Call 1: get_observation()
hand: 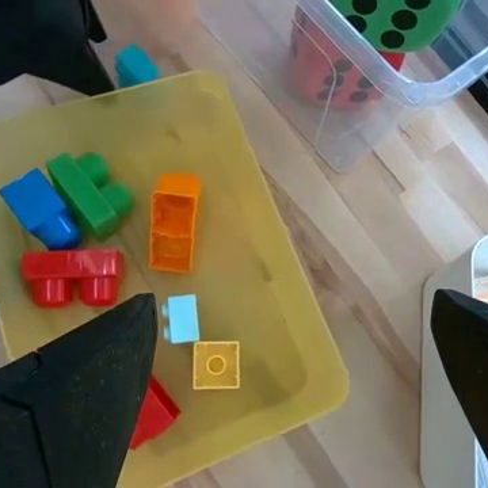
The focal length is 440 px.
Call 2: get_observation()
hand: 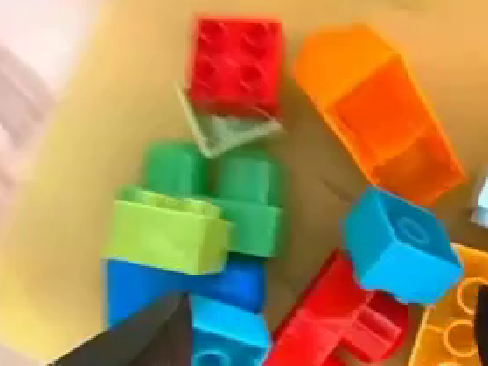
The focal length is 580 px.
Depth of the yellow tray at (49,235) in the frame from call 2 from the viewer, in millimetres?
~260 millimetres
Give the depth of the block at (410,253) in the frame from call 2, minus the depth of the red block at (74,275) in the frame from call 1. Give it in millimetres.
-117 millimetres
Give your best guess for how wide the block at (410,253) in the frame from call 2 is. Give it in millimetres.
~45 millimetres
